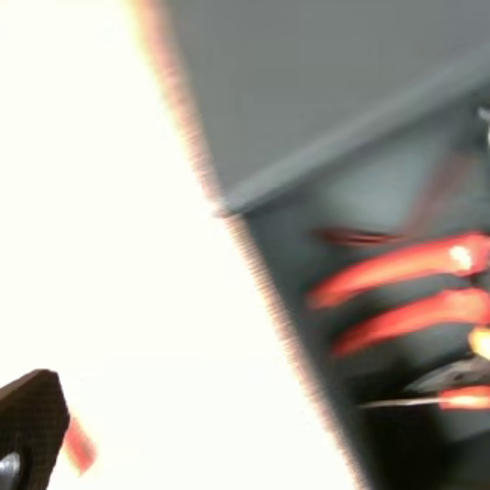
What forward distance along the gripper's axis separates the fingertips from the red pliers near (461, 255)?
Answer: About 16 cm.
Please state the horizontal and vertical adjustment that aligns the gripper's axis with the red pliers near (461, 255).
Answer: Right: 9 cm, down: 6 cm.
